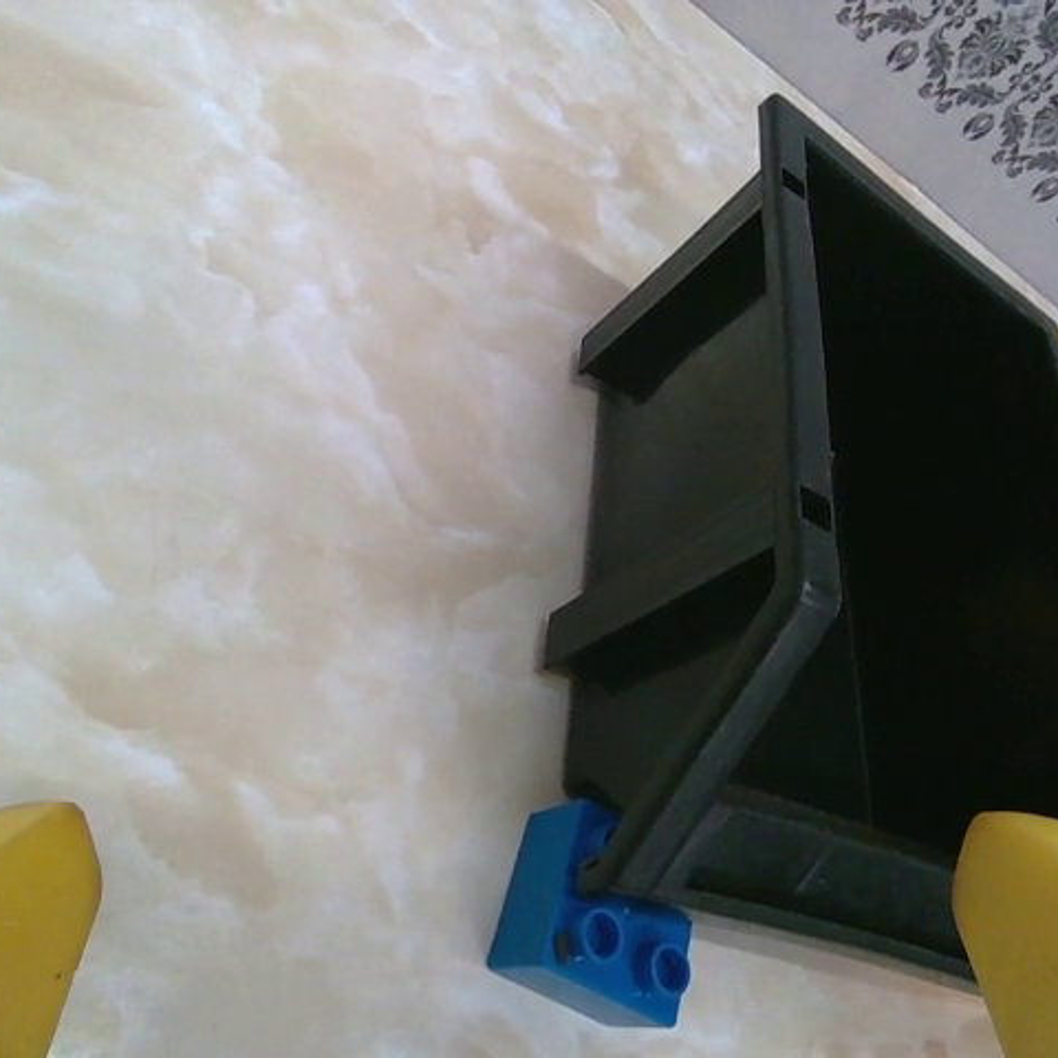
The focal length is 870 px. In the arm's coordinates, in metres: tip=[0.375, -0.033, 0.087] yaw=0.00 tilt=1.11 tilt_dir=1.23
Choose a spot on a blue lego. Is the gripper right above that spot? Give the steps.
Blue lego: at (609, 957)
Where the gripper would land: (278, 926)
Offset right in the picture ≈ 0.052 m
Offset up in the picture ≈ -0.003 m
Picture right, in the arm's axes = (cos(yaw), sin(yaw)) = (cos(0.00), sin(0.00)) = (1.000, 0.000)
Picture up, in the arm's axes = (-sin(yaw), cos(yaw)) = (0.000, 1.000)
Move = offset right · picture right + offset up · picture up = 0.052 · (1.000, 0.000) + (-0.003) · (0.000, 1.000) = (0.052, -0.003) m
New position = tip + move = (0.375, -0.033) + (0.052, -0.003) = (0.427, -0.036) m
Length of the move = √(0.052² + (-0.003)²) = 0.052 m
Lined up (within 0.02 m)? 0.052 ≥ 0.02, so no
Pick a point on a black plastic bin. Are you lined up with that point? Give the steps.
Black plastic bin: at (829, 671)
Where the gripper would land: (278, 926)
Offset right in the picture ≈ 0.153 m
Offset up in the picture ≈ 0.081 m
Picture right, in the arm's axes = (cos(yaw), sin(yaw)) = (cos(0.00), sin(0.00)) = (1.000, 0.000)
Picture up, in the arm's axes = (-sin(yaw), cos(yaw)) = (0.000, 1.000)
Move = offset right · picture right + offset up · picture up = 0.153 · (1.000, 0.000) + 0.081 · (0.000, 1.000) = (0.153, 0.081) m
New position = tip + move = (0.375, -0.033) + (0.153, 0.081) = (0.528, 0.048) m
Length of the move = √(0.153² + 0.081²) = 0.173 m
Lined up (within 0.02 m)? 0.173 ≥ 0.02, so no
